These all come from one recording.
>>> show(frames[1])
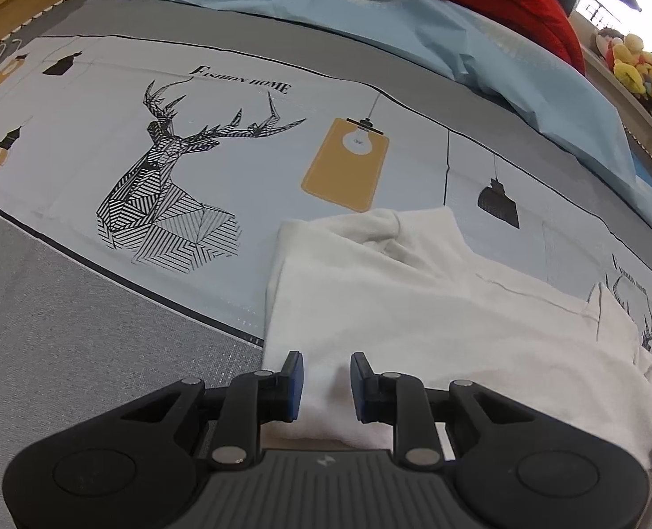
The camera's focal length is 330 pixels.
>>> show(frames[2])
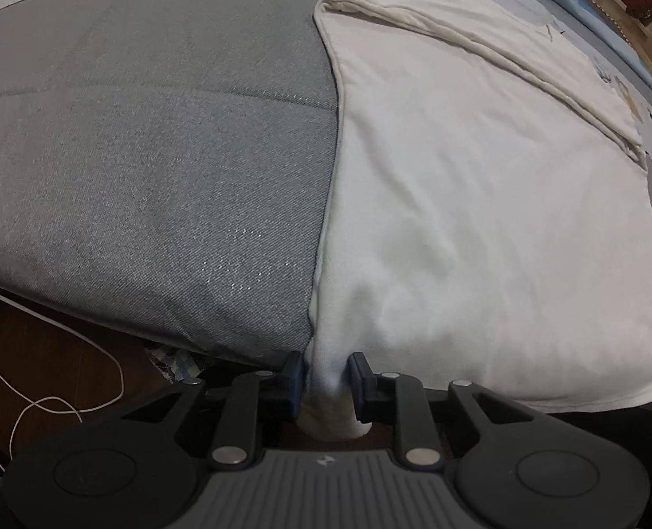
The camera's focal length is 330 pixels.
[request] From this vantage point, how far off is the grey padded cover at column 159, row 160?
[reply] 0.165m.
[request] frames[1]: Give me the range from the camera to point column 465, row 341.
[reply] 0.214m.
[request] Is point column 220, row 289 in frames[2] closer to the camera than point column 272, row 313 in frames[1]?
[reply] Yes.
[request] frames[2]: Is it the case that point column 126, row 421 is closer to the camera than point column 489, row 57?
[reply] Yes.
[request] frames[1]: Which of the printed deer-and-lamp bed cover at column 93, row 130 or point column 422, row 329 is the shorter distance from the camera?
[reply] Point column 422, row 329.
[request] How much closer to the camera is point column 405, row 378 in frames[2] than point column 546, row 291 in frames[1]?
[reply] 0.179m.
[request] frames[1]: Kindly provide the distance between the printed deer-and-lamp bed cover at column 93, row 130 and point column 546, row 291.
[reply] 0.490m.
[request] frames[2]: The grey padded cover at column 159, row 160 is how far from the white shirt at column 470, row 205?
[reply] 0.191m.
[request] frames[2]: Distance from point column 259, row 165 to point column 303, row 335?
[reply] 0.096m.
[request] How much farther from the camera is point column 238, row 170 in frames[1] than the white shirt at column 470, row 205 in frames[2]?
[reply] 0.068m.
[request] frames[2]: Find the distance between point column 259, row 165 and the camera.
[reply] 0.176m.
